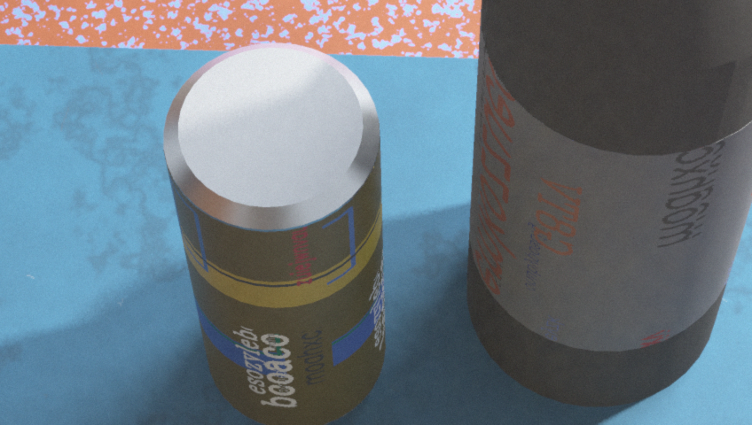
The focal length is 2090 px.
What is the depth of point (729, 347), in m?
0.625
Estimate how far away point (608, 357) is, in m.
0.585
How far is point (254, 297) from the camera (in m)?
0.534
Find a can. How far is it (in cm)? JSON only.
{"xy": [282, 229], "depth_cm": 50.0}
